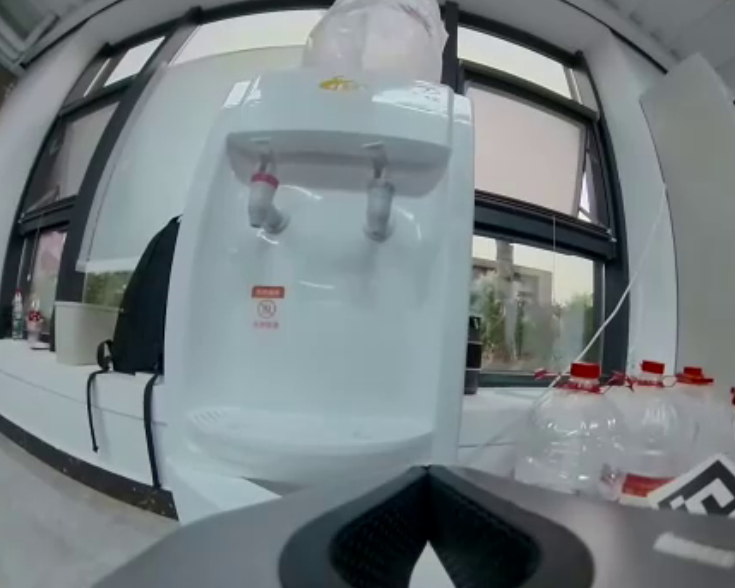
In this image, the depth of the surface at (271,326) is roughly 263 mm.
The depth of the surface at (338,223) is 280 mm.
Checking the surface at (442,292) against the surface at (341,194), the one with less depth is the surface at (442,292).
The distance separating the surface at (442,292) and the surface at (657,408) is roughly 635 mm.
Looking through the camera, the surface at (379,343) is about 254 mm away.
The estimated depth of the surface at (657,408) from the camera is 319 mm.
